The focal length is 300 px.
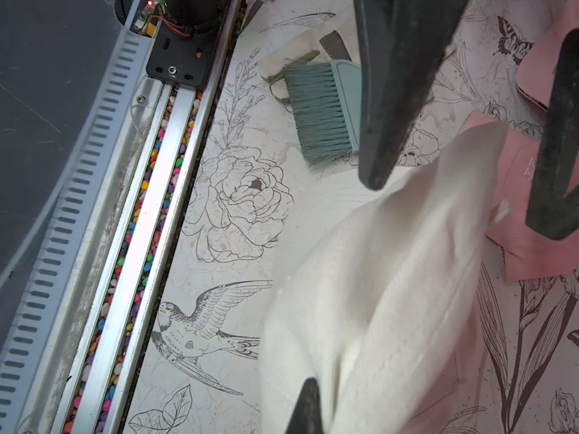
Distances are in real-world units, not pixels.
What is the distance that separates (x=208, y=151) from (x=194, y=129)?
31 mm

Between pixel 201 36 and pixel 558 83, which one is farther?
pixel 201 36

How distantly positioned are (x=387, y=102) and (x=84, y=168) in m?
0.406

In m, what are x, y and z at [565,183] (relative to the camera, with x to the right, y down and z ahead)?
(0.104, -0.012, 0.099)

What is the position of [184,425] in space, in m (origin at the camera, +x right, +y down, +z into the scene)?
(-0.108, 0.206, 0.330)

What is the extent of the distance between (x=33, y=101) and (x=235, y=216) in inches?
10.53

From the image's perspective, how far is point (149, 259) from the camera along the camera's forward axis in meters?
0.368

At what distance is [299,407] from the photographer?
0.078m

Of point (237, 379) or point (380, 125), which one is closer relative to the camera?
point (380, 125)

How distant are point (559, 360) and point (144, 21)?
26.18 inches

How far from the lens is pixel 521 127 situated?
15.37 inches

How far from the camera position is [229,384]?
0.336 meters

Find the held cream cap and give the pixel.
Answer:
[396, 264]

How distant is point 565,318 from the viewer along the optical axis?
0.338m

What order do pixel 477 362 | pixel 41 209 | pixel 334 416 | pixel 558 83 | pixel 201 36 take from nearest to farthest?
pixel 334 416 < pixel 558 83 < pixel 477 362 < pixel 41 209 < pixel 201 36

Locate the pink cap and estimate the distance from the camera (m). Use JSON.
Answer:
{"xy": [535, 260], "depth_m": 0.324}

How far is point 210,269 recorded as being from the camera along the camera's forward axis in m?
0.362

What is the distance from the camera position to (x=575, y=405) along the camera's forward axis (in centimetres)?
31.7

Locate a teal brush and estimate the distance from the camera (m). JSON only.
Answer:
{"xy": [321, 108], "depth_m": 0.376}

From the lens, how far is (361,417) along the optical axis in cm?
5.8
